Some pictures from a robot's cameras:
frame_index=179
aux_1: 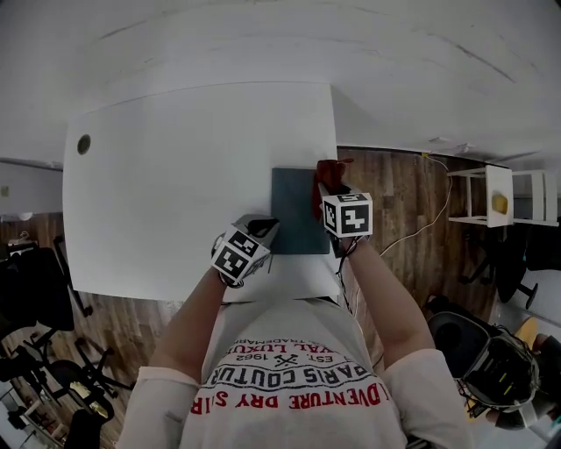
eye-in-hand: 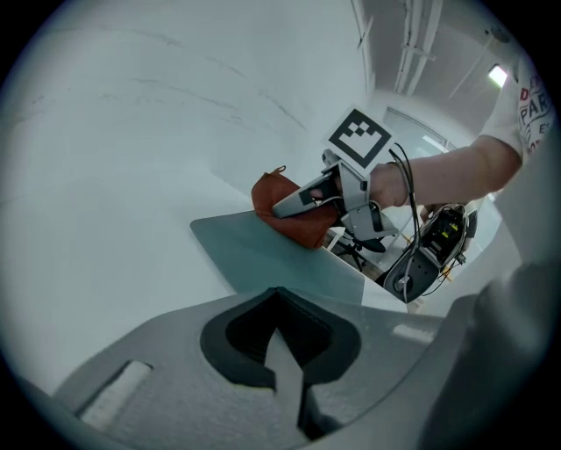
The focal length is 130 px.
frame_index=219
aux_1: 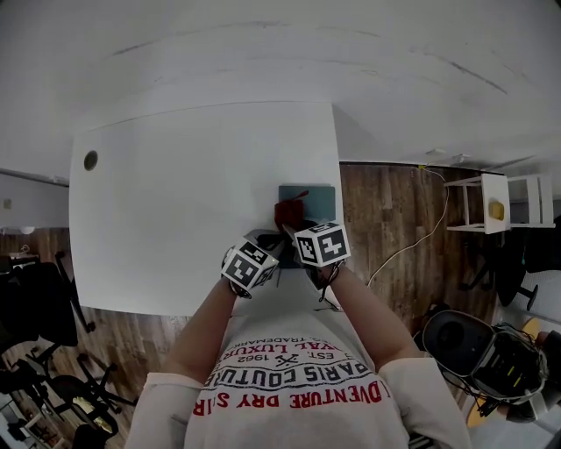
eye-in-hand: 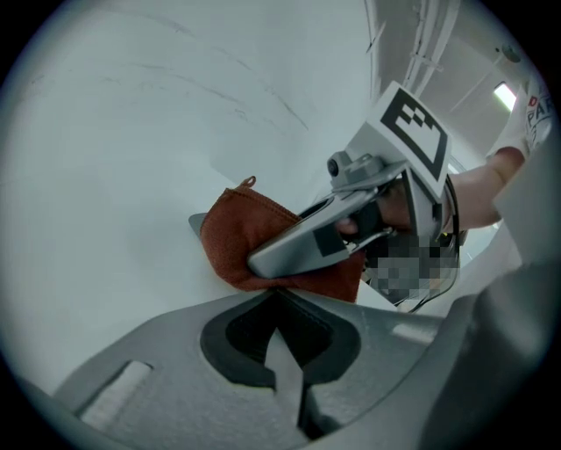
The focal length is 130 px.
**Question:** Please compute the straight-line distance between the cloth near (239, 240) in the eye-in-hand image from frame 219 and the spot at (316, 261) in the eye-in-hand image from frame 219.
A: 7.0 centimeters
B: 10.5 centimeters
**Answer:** A

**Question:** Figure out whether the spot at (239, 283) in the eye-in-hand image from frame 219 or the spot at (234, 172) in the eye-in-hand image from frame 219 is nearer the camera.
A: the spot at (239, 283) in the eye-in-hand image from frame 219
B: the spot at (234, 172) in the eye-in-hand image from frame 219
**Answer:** A

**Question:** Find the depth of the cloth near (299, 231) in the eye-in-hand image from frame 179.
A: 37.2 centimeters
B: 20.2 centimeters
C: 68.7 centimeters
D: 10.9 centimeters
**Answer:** B

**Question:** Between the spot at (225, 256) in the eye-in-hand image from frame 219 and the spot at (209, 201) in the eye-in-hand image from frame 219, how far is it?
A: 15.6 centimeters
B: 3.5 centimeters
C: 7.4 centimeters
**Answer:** A

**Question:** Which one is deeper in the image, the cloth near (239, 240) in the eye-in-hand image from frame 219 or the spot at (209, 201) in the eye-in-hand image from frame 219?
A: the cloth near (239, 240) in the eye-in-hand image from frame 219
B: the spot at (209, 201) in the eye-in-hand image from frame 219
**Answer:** B

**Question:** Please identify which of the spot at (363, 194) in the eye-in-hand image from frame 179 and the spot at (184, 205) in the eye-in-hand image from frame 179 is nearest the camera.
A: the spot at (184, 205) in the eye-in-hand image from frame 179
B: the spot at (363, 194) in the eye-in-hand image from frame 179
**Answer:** B

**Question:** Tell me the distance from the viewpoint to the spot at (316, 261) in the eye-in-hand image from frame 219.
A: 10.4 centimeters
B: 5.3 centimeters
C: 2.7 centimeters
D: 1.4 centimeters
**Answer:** A

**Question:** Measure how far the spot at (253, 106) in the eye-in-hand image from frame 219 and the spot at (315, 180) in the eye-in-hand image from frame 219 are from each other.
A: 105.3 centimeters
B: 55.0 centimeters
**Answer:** A

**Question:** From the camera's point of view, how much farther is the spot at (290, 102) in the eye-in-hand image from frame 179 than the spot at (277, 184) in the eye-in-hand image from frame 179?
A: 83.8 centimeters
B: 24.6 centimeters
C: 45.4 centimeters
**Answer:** B

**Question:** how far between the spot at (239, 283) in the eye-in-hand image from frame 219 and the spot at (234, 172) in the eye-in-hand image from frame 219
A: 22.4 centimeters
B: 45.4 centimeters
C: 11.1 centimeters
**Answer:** B

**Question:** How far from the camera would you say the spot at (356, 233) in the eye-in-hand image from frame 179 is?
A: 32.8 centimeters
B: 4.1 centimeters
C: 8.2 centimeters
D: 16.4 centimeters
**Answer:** D

